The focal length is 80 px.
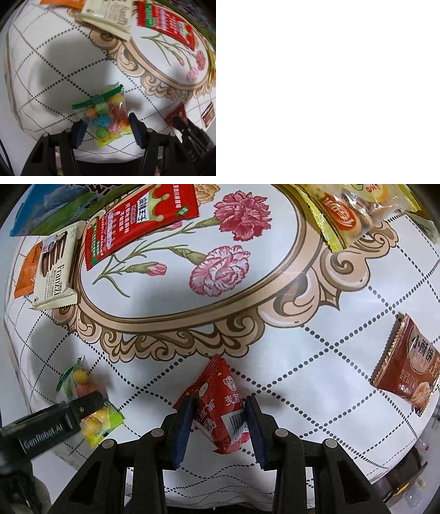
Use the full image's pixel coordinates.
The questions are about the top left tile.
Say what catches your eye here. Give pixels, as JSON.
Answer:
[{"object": "cream biscuit packet", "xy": [108, 13]}, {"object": "orange packet", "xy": [62, 2]}, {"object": "worktop", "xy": [44, 44]}]

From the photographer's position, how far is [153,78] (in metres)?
0.11

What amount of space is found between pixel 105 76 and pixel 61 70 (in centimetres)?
5.9

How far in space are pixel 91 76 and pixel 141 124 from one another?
8.3 centimetres

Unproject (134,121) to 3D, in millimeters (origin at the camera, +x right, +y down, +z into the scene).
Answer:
(33, 38, 93)

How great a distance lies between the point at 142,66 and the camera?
0.10m

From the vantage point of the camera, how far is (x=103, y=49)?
0.09 m

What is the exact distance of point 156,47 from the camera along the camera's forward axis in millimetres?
96

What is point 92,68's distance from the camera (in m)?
0.10

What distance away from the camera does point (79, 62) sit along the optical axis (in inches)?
3.64

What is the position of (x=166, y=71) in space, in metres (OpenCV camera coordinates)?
(0.097, -0.030, 0.109)

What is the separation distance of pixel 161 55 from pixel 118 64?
0.241ft

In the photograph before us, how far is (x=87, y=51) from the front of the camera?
8.9cm

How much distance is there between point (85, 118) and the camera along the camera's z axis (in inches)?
3.93

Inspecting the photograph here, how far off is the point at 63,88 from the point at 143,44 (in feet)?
0.41
